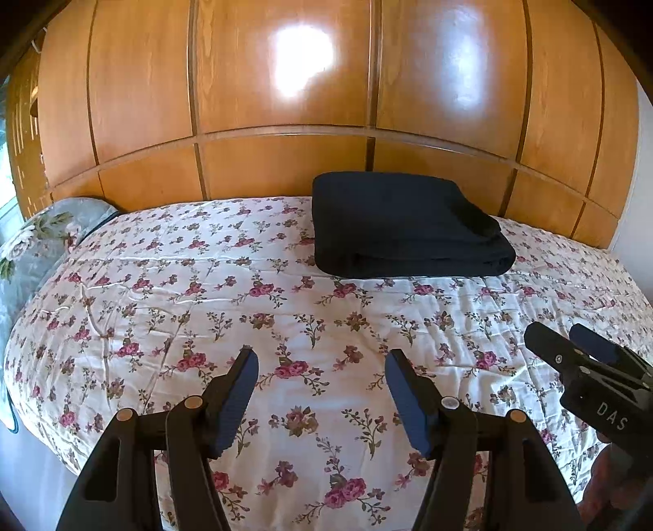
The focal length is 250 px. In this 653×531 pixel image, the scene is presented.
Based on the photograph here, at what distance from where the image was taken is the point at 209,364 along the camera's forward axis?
0.22 m

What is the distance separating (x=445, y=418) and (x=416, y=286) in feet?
0.85

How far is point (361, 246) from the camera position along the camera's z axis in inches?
11.43

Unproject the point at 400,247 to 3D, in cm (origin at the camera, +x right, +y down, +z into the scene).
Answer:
(9.5, -4.4, 29.3)

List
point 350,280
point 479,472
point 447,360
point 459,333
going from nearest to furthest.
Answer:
point 479,472 → point 447,360 → point 459,333 → point 350,280

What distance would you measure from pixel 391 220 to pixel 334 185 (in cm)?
13.1

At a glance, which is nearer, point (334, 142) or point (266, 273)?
point (266, 273)

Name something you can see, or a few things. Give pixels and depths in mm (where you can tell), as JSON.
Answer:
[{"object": "pants", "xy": [408, 233], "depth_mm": 294}, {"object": "white quilted bedspread", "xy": [163, 294], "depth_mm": 294}, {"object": "wooden panelling", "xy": [286, 102], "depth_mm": 427}, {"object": "grey floral pillow", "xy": [37, 241]}]

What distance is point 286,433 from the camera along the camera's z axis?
0.560 feet

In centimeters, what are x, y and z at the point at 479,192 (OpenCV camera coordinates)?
(40.7, -23.5, 52.3)

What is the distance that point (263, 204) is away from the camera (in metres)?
0.50

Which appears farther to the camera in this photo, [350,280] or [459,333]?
[350,280]

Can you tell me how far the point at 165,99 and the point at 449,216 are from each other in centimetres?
66.6

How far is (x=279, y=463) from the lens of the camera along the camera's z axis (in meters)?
0.15

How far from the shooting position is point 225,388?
0.08 m

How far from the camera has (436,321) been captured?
0.868ft

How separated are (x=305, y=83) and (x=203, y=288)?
1.474 feet

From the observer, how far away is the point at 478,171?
1.604 ft
